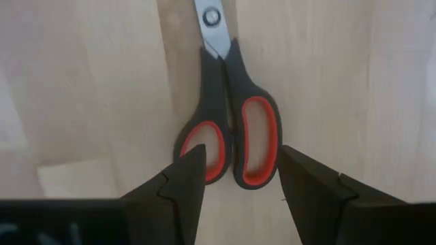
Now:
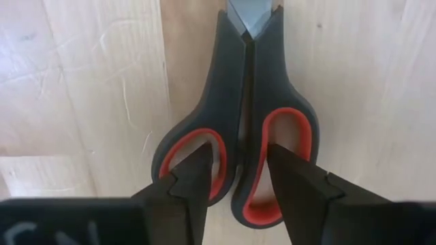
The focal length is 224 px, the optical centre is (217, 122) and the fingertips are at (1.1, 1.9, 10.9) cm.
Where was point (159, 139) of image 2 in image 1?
[176, 136]
